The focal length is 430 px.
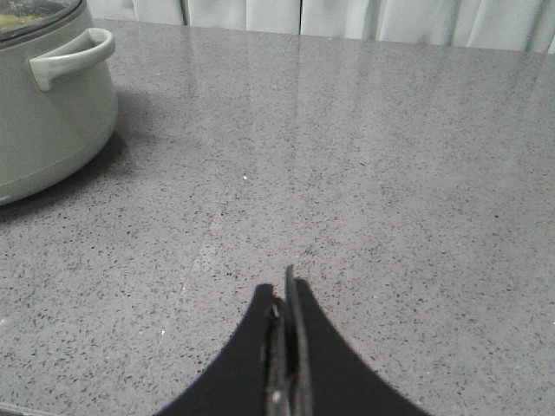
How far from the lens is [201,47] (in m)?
0.65

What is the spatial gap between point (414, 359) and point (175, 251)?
0.601 ft

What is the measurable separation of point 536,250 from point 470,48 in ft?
1.45

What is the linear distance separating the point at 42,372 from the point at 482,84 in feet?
1.90

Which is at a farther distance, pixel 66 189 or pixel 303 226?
pixel 66 189

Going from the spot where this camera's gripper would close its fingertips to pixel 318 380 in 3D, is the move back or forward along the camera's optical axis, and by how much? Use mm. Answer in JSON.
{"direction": "back", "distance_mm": 46}

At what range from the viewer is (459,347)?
0.27 meters

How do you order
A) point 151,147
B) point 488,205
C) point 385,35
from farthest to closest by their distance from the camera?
point 385,35 → point 151,147 → point 488,205

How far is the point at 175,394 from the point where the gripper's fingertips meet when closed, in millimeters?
162

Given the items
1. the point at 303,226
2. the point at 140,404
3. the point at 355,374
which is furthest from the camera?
the point at 303,226

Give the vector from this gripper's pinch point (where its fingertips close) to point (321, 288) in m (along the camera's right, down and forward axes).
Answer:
(0.030, 0.032, 0.187)

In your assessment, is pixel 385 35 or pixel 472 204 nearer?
pixel 472 204

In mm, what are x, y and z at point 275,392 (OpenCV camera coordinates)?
(0, 37, 81)

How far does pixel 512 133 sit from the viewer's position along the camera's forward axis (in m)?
0.47

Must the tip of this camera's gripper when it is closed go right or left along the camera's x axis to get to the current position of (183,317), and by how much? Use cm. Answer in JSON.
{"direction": "left", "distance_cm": 6.3}

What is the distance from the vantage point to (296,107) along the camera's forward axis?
51.2 cm

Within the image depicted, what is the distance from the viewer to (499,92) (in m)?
0.55

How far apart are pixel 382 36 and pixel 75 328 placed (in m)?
0.61

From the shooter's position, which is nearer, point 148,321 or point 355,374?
point 355,374

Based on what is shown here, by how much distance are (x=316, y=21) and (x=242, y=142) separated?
34.0 centimetres

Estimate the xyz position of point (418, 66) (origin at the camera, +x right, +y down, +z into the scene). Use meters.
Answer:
(0.206, -0.188, 0.615)

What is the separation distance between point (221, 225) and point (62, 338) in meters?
0.14

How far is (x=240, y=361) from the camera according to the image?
3.02 inches

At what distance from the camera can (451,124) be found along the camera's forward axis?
19.19 inches

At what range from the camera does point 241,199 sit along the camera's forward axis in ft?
1.24

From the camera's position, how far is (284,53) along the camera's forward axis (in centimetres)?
64.2

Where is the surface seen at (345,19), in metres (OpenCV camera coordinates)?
(0.112, -0.281, 0.677)
